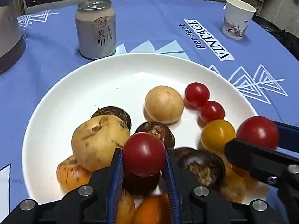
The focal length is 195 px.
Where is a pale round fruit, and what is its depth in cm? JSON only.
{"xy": [164, 104], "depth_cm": 20.8}
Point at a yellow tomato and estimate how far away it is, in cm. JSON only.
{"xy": [217, 135], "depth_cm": 17.9}
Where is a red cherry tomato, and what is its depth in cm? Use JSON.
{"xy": [144, 154], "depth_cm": 10.9}
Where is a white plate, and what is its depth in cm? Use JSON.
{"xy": [67, 111], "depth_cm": 21.6}
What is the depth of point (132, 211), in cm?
12.8
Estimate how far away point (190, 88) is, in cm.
23.1
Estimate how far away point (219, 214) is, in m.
0.062
